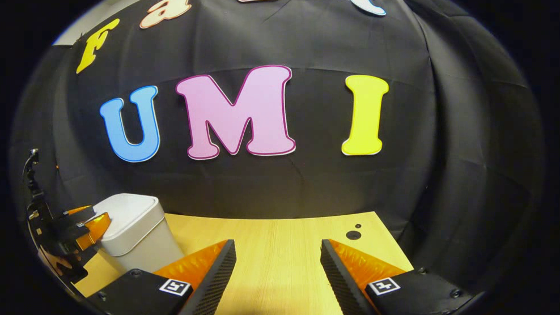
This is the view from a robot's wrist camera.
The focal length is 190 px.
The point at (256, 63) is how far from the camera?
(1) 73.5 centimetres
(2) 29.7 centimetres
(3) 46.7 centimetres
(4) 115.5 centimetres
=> 3
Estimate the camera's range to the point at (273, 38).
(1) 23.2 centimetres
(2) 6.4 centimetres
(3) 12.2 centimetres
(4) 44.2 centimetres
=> 4
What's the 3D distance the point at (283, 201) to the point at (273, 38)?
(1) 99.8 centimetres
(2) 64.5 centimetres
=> 2
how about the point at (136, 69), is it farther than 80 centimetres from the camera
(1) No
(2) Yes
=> 1
